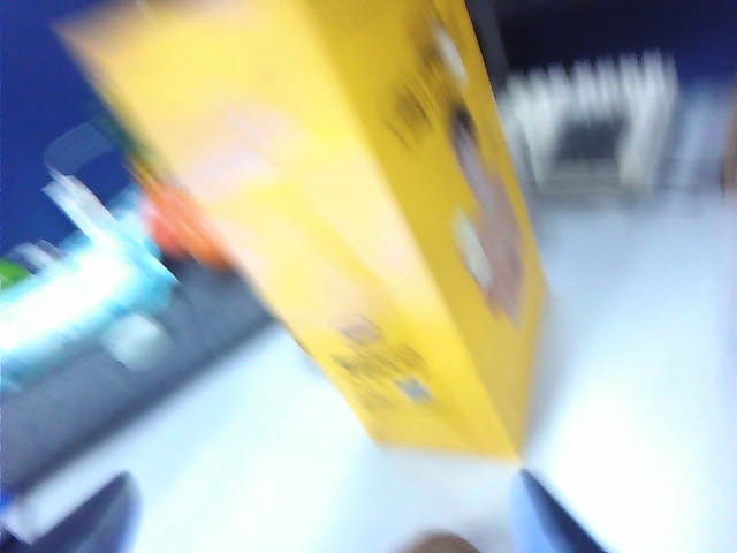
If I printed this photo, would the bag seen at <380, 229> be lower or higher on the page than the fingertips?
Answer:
higher
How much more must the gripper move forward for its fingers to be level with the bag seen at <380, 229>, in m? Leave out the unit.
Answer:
0.121
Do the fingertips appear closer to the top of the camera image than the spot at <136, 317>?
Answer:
no
